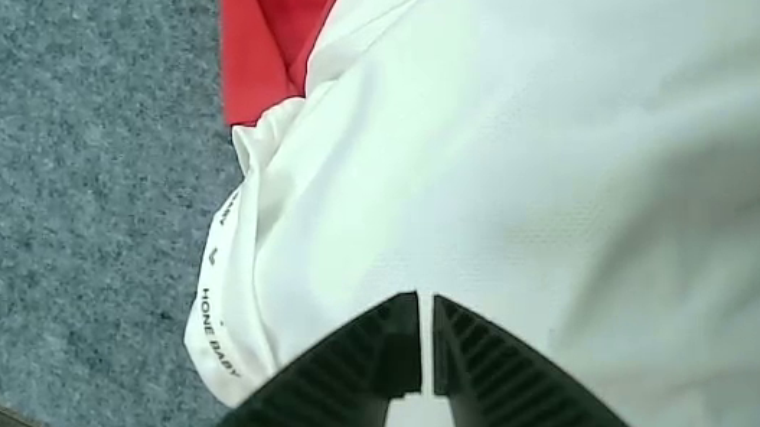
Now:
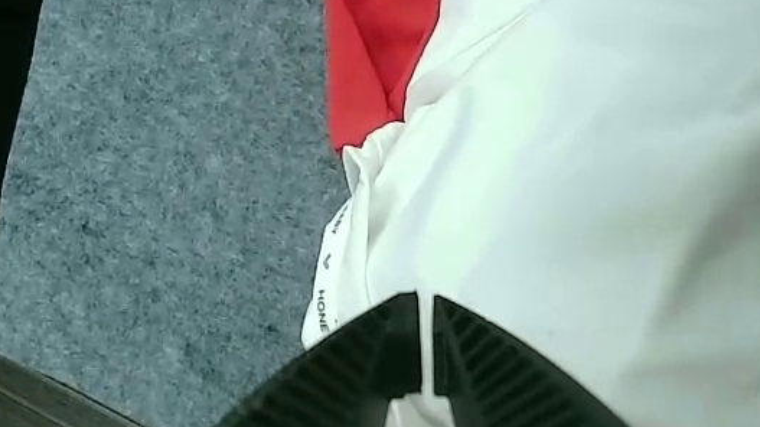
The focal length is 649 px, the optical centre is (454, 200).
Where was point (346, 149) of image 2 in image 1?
[236, 129]
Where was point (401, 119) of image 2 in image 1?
[302, 94]
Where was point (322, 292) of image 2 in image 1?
[206, 290]
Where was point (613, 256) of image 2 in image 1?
[520, 262]
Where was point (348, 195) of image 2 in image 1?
[242, 177]
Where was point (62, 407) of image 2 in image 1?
out of view
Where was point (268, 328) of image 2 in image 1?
[161, 315]
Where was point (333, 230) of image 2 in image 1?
[221, 220]
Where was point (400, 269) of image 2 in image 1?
[291, 268]
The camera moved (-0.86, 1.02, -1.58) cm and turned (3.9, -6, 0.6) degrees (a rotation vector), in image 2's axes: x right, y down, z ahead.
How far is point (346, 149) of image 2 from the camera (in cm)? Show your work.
In image 1: (236, 129)
Lens distortion: small
Without the rotation = (236, 129) rotated by (-3.9, 6, -0.6) degrees = (310, 177)
Shift in x = 310 - 346 = -36 px
Pixels from centre = 310 - 454 = -144 px
Depth = (focal length · move right - pixels from centre · move ahead) / shift = (649 · (-0.86) - (-144) · (-1.58)) / (-36) = (-558.14 - 227.52) / (-36) = -785.66 / (-36) = 21.8 cm
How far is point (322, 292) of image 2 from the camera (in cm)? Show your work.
In image 1: (206, 290)
Lens distortion: small
Without the rotation = (206, 290) rotated by (-3.9, 6, -0.6) degrees = (280, 334)
Shift in x = 280 - 322 = -42 px
Pixels from centre = 280 - 454 = -174 px
Depth = (focal length · move right - pixels from centre · move ahead) / shift = (649 · (-0.86) - (-174) · (-1.58)) / (-42) = (-558.14 - 274.92) / (-42) = -833.06 / (-42) = 19.8 cm
